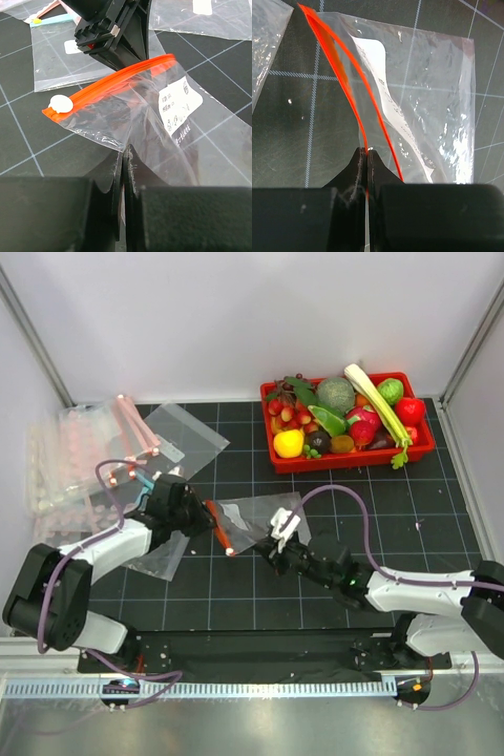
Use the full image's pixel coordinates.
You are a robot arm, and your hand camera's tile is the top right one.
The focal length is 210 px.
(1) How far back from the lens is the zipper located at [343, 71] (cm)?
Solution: 17.4cm from the camera.
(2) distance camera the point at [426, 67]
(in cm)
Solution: Around 24.4cm.
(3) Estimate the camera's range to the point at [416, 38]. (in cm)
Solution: That's 22.1cm.
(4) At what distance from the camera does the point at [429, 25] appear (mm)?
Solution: About 227mm.
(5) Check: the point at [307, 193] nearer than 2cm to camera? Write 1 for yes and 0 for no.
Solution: 0
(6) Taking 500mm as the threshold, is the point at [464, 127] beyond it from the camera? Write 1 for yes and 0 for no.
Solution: 0
